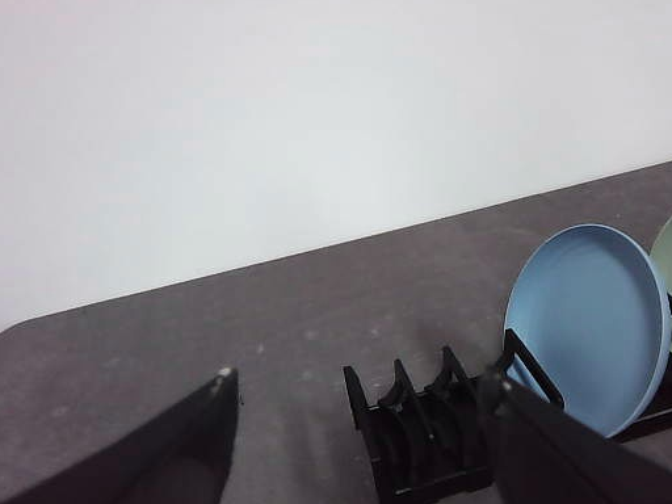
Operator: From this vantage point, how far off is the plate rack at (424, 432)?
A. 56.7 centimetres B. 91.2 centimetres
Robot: A
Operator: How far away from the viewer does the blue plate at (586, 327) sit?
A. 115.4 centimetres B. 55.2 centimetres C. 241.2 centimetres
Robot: B
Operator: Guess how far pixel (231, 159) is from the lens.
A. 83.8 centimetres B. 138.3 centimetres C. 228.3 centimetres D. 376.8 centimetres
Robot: A
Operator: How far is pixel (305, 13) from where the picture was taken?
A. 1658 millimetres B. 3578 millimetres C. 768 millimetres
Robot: C
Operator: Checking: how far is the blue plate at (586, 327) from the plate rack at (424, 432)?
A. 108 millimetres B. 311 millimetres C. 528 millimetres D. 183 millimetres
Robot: D
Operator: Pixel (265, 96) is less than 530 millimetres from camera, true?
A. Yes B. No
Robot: B
